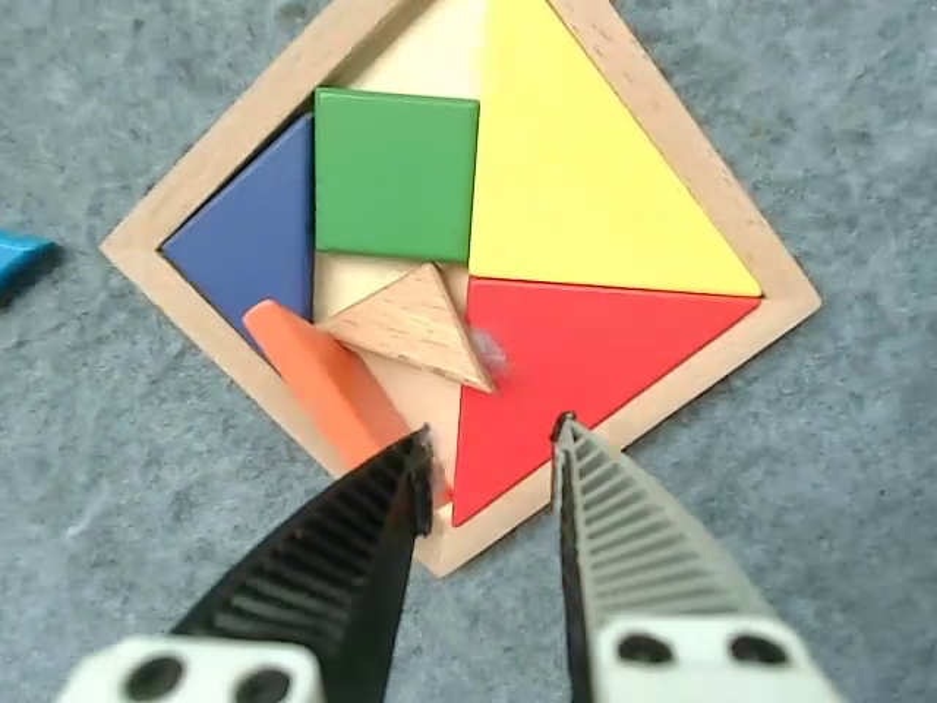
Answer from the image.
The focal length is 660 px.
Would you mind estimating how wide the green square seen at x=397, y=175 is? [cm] 3.5 cm
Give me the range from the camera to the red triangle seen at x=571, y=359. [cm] 16.0 cm
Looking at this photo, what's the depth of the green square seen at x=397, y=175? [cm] 14.7 cm
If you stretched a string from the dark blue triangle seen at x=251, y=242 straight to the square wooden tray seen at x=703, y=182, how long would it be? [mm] 103 mm
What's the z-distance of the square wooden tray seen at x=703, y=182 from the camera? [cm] 14.7 cm
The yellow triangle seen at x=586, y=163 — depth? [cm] 14.6 cm
